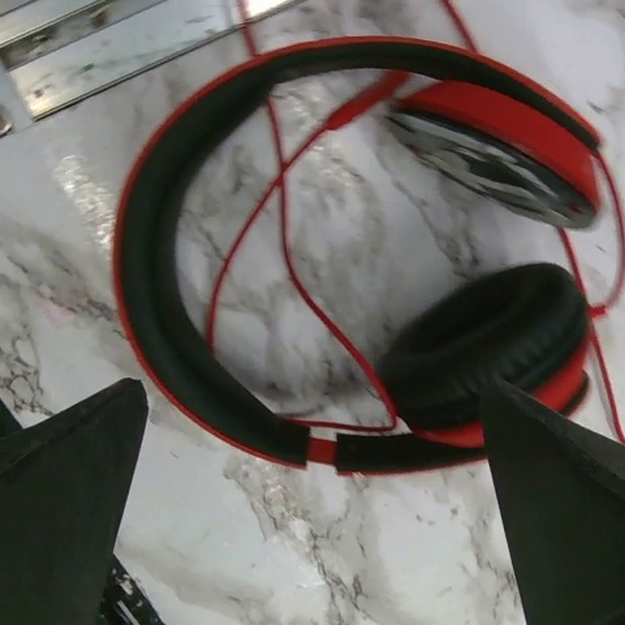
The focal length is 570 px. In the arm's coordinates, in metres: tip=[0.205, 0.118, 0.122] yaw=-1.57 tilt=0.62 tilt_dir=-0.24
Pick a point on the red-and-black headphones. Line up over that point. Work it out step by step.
Red-and-black headphones: at (486, 126)
Where the gripper would land: (279, 292)
Error right in the image: about 0.061 m
Error up in the image: about 0.069 m
Image right, in the arm's axes = (cos(yaw), sin(yaw)) = (cos(-1.57), sin(-1.57)) = (0.001, -1.000)
Image up, in the arm's axes = (-sin(yaw), cos(yaw)) = (1.000, 0.001)
Move = error right * image right + error up * image up = 0.061 * (0.001, -1.000) + 0.069 * (1.000, 0.001) = (0.069, -0.061) m
Goal = tip + move = (0.205, 0.118) + (0.069, -0.061) = (0.274, 0.057) m
Distance to move = sqrt(0.069^2 + (-0.061)^2) = 0.092 m
Lined up before the move (within 0.02 m)? 0.092 >= 0.02, so no
